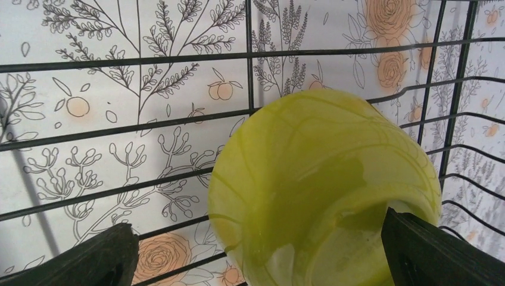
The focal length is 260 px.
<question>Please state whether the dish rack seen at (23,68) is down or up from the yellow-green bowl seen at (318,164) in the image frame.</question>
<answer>up</answer>
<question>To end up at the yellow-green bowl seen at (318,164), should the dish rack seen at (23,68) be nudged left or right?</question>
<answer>right</answer>
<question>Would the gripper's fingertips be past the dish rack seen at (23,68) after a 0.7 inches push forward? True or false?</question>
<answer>false</answer>
